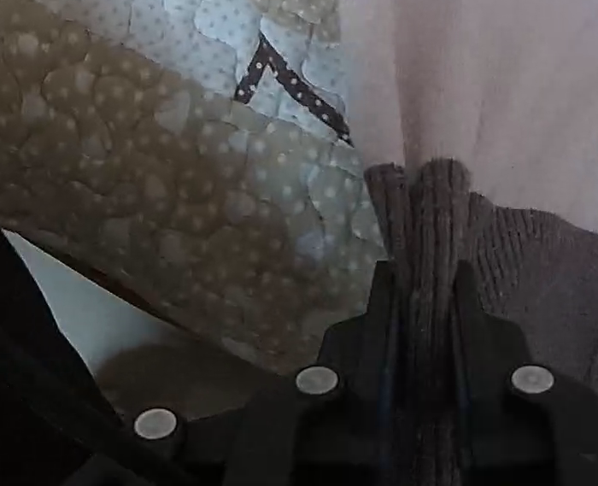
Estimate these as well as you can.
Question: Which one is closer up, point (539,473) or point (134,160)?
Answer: Should be point (539,473).

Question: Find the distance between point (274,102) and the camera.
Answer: About 18.2 cm.

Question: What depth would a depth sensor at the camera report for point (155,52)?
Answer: Close to 17.3 cm.

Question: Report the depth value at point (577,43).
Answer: About 21.8 cm from the camera.

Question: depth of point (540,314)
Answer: It's roughly 17.6 cm from the lens.

